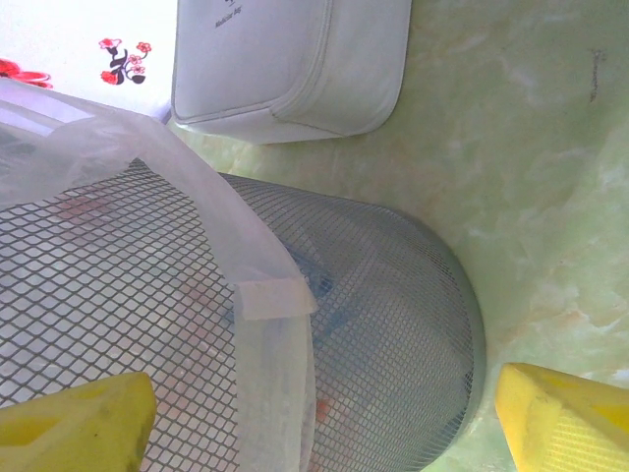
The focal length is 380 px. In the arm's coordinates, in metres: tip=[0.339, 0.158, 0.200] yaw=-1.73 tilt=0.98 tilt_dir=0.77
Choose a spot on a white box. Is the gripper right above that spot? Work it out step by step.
White box: at (295, 60)
Going straight down, the gripper lands at: (582, 315)
Offset right in the picture ≈ -0.128 m
Offset up in the picture ≈ 0.171 m
Picture right, in the arm's axes = (cos(yaw), sin(yaw)) = (cos(-1.73), sin(-1.73)) = (-0.159, -0.987)
Picture up, in the arm's axes = (-sin(yaw), cos(yaw)) = (0.987, -0.159)
Move = offset right × picture right + offset up × picture up = -0.128 × (-0.159, -0.987) + 0.171 × (0.987, -0.159) = (0.189, 0.099) m
Target = tip + move = (0.339, 0.158) + (0.189, 0.099) = (0.528, 0.257) m
Distance to move = √(0.189² + 0.099²) = 0.213 m
Lined up (within 0.02 m)? 0.213 ≥ 0.02, so no
